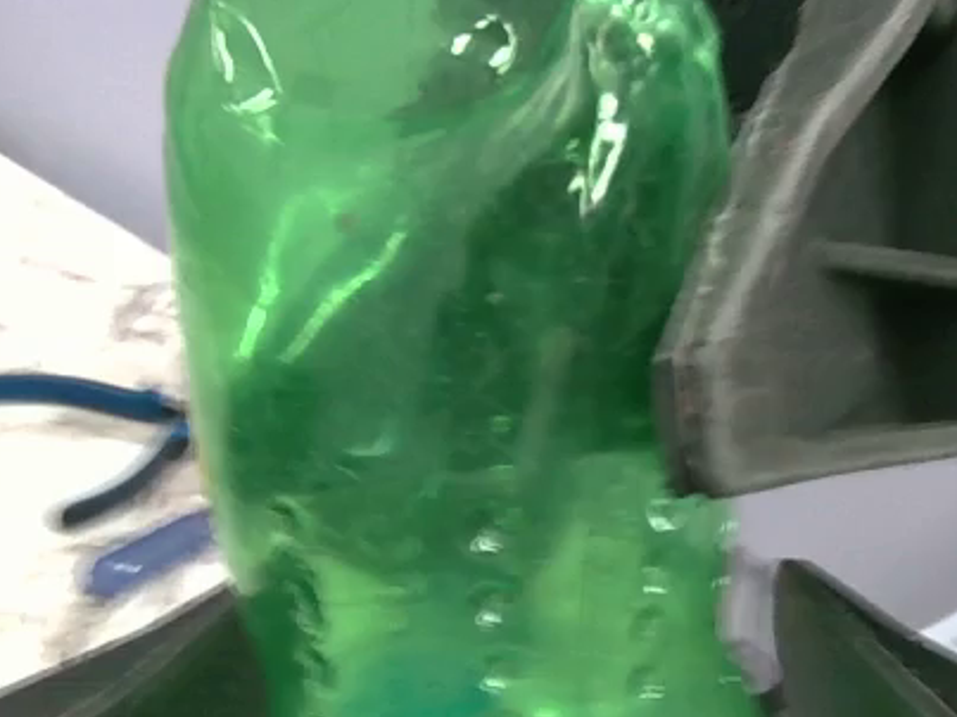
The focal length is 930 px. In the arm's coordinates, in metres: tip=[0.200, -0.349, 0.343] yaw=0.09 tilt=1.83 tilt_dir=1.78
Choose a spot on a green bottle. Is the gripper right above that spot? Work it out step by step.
Green bottle: pixel (452, 117)
Where the gripper would land: (535, 580)
Offset right in the picture ≈ -0.039 m
Offset up in the picture ≈ -0.027 m (as if seen from straight overhead; perspective puts the point's pixel above the landing spot)
Picture right, in the arm's axes = (cos(yaw), sin(yaw)) = (cos(0.09), sin(0.09)) = (0.996, 0.090)
Picture up, in the arm's axes = (-sin(yaw), cos(yaw)) = (-0.090, 0.996)
Move = offset right × picture right + offset up × picture up = -0.039 × (0.996, 0.090) + (-0.027) × (-0.090, 0.996) = (-0.036, -0.030) m
New position = tip + move = (0.200, -0.349) + (-0.036, -0.030) = (0.164, -0.379) m
Length of the move = √((-0.036)² + (-0.030)²) = 0.047 m
Lined up (within 0.02 m)? 0.047 ≥ 0.02, so no
